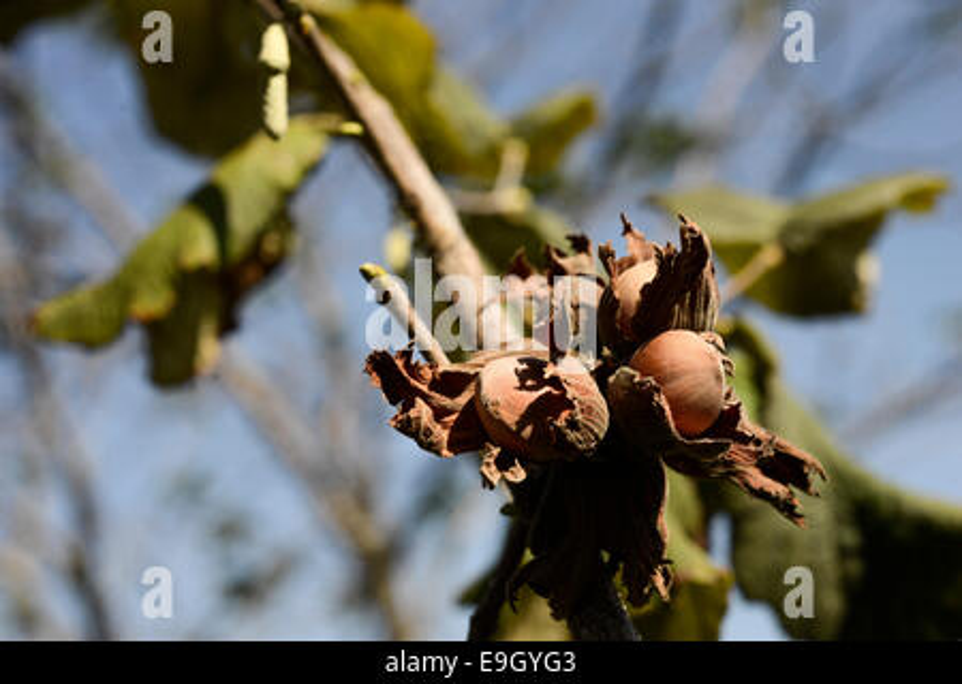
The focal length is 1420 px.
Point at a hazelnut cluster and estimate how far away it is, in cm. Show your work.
Location: (601, 417)
Endpoints: (417, 443), (730, 387)
Apparent span = √((730 − 417)² + (443 − 387)²) = 318 px
Physical span ≈ 4.3 cm
Distance = focal length × physical span ÷ apparent span = 1420 × 4.3 ÷ 318 = 19.2 cm
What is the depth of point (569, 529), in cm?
19.4
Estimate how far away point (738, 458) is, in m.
0.194
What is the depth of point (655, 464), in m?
0.196
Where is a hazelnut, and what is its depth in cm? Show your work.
Location: (541, 407)
Endpoints: (477, 387), (606, 428)
Apparent span = √((606 − 477)² + (428 − 387)²) = 135 px
Physical span ≈ 1.8 cm
Distance = focal length × physical span ÷ apparent span = 1420 × 1.8 ÷ 135 = 18.9 cm
